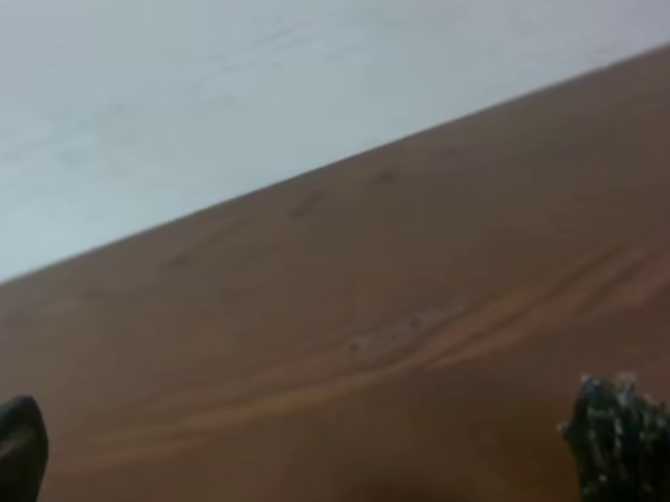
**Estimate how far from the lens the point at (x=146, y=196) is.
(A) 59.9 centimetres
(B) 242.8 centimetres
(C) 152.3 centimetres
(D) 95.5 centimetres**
A

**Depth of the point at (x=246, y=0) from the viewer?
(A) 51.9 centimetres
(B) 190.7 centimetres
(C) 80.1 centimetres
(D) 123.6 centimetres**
A

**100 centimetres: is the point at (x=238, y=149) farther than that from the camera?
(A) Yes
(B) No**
B

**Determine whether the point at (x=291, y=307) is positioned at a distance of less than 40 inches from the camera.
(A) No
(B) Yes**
B

